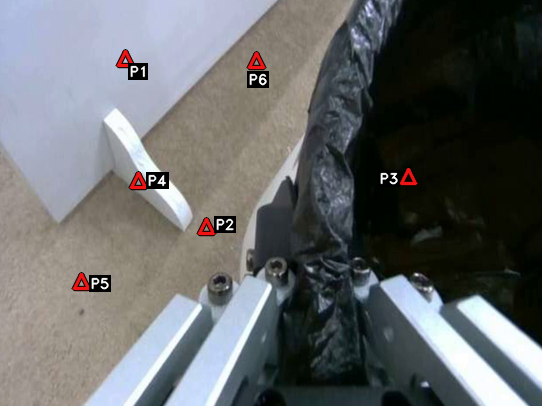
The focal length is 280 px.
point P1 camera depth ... 36cm
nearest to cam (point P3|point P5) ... Point P3
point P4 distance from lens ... 43cm
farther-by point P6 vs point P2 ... 17cm
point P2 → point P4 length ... 12cm
